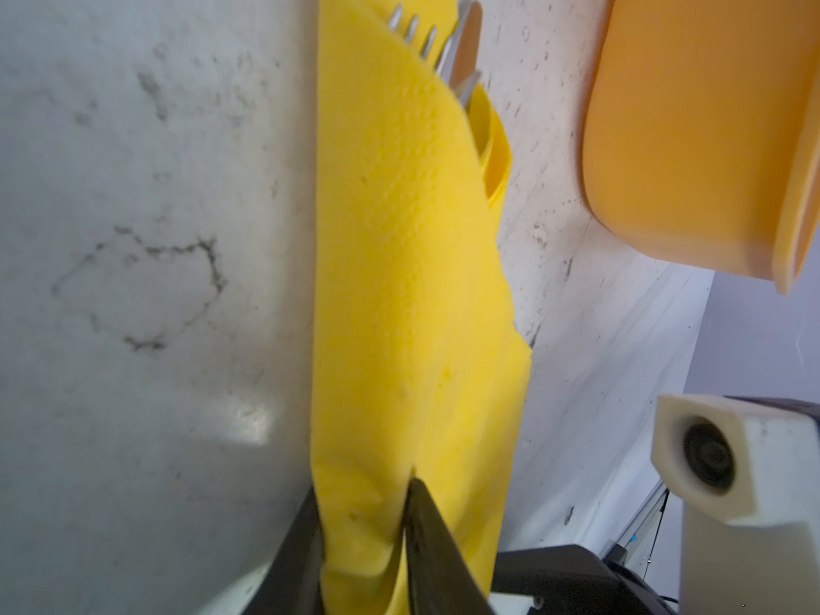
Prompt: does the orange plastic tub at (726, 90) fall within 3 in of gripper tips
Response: Nope.

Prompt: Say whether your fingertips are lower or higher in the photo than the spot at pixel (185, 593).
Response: Higher.

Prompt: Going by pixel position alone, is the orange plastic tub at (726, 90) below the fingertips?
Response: Nope.

